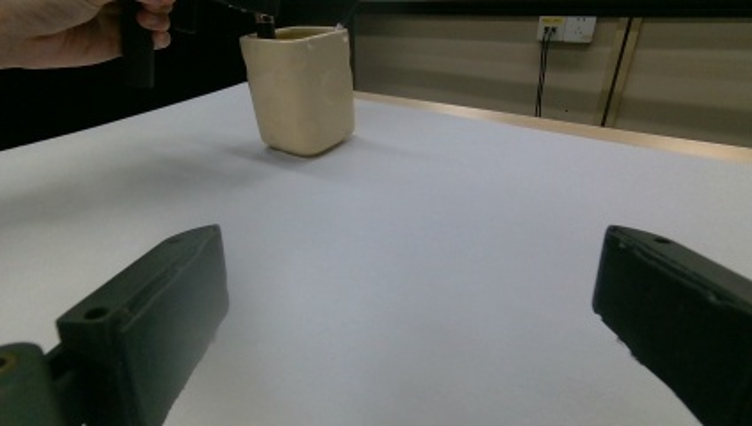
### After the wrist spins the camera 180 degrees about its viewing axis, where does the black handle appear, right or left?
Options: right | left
right

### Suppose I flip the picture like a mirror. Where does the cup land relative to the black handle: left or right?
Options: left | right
left

